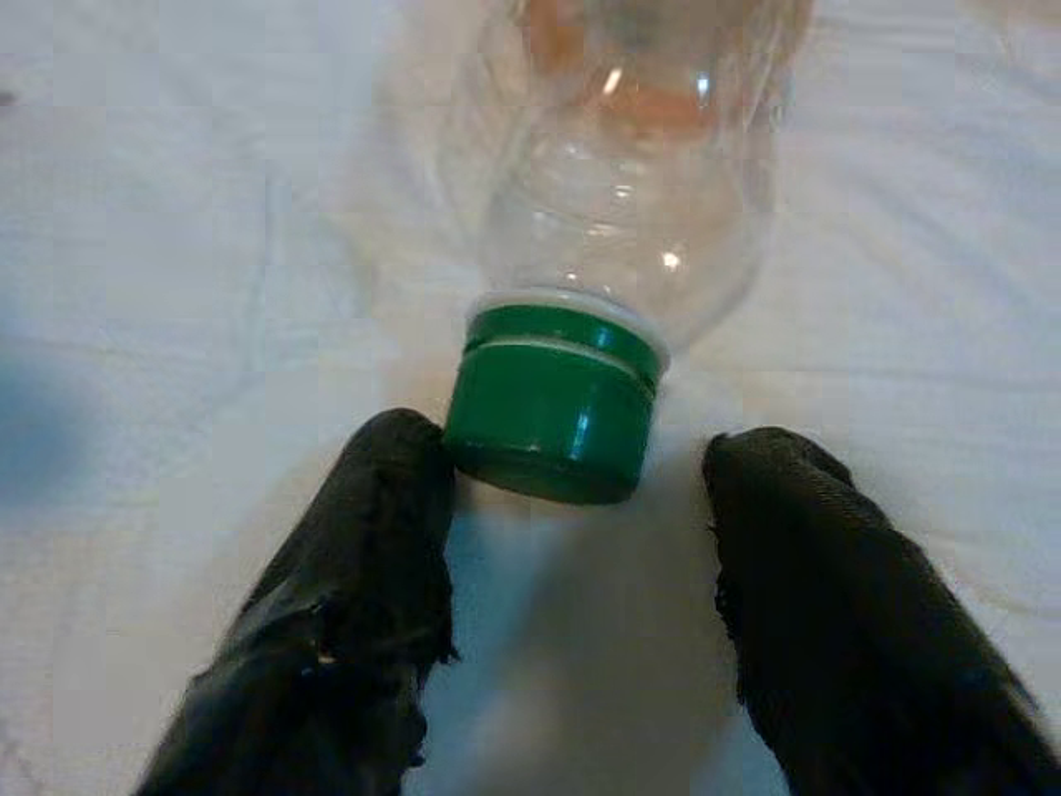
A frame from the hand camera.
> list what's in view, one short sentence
A clear plastic bottle with a green cap, two black gripper fingers and a white cloth.
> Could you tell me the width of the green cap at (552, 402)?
3.0 cm
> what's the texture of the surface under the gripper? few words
soft creases and wrinkles
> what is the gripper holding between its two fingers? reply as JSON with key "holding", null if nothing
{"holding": null}
